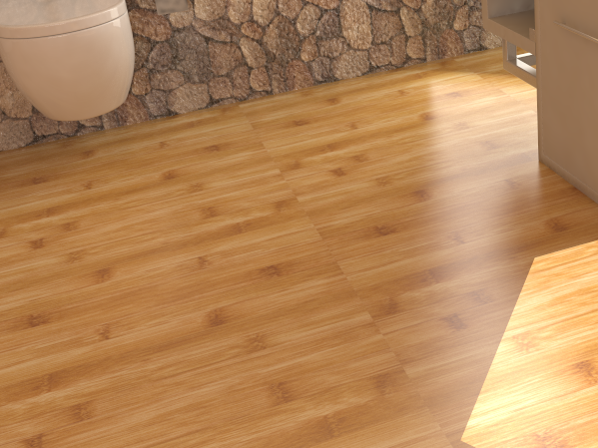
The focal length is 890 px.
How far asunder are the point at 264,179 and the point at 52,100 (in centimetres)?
64

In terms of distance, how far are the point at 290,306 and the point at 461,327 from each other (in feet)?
1.27

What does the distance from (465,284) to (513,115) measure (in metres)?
0.99

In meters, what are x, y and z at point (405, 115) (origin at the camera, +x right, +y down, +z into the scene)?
(0.35, -0.35, 2.86)

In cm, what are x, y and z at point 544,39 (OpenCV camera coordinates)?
(63, -47, 221)

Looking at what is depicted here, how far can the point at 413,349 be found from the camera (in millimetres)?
1752

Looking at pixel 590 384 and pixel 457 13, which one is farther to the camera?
pixel 457 13

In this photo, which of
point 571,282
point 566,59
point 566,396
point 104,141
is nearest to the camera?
point 566,396

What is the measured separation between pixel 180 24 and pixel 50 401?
1572mm

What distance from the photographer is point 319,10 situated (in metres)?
3.09

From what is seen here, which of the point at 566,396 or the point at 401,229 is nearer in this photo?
the point at 566,396

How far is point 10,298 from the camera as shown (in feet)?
7.12

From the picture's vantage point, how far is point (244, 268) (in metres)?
2.13

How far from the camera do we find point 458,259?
2.02 metres

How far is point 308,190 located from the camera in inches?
97.0

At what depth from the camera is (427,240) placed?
83.5 inches

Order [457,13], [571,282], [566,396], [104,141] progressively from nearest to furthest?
[566,396] → [571,282] → [104,141] → [457,13]

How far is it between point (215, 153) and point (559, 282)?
4.20 ft

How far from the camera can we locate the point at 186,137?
2949 mm

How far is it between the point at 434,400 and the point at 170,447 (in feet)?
1.57

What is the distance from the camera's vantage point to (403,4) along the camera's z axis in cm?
315

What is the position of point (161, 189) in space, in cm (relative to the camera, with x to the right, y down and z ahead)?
(-40, -10, 261)

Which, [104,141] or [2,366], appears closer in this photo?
[2,366]
